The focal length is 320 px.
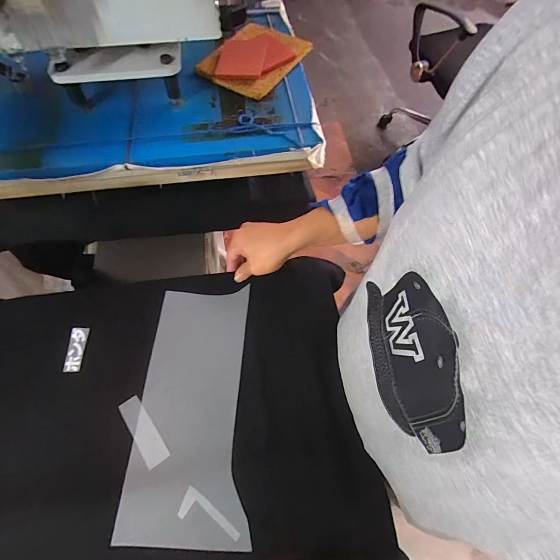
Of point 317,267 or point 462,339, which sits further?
point 317,267

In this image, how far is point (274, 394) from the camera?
47.1 cm

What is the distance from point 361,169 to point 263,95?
5.240 feet

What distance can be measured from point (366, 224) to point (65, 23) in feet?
1.49

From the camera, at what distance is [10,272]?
960mm

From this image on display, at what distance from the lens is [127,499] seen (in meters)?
0.38

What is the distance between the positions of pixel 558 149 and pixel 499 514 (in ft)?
0.70

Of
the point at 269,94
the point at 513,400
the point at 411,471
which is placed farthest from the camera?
the point at 269,94

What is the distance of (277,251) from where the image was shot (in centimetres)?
45.1

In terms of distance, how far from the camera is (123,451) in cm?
40.9

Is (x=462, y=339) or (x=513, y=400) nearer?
(x=513, y=400)

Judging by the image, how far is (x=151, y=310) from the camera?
488mm

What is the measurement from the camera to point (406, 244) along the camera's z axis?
272 millimetres

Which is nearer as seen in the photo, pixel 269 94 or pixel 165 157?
pixel 165 157

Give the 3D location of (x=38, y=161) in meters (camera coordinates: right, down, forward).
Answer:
(-0.360, -0.176, 0.457)

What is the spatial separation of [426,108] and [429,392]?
7.785ft

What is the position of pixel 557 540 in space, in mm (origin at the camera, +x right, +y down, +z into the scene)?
(141, 134, 177)

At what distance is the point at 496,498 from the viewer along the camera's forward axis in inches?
7.99

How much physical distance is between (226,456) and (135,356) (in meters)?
0.19

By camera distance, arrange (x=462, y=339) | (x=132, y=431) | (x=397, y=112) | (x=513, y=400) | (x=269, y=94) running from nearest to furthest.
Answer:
(x=513, y=400)
(x=462, y=339)
(x=132, y=431)
(x=269, y=94)
(x=397, y=112)

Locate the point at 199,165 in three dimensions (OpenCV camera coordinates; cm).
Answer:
(-12.5, -17.6, 49.0)

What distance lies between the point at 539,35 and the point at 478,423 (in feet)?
0.76

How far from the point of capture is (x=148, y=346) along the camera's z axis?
46.6 centimetres
